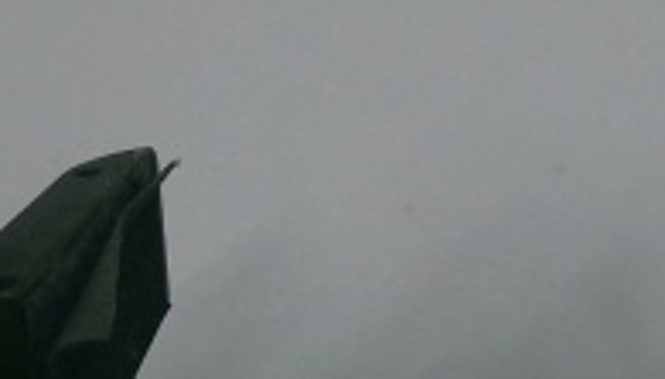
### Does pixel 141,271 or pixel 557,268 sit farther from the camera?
Pixel 557,268

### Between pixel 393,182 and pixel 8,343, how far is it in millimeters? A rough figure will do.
103 millimetres

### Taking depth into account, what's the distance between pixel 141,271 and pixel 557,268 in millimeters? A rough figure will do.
84 millimetres

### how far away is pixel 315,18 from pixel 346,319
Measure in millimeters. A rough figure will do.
87 millimetres

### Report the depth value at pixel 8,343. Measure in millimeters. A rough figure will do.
67 millimetres

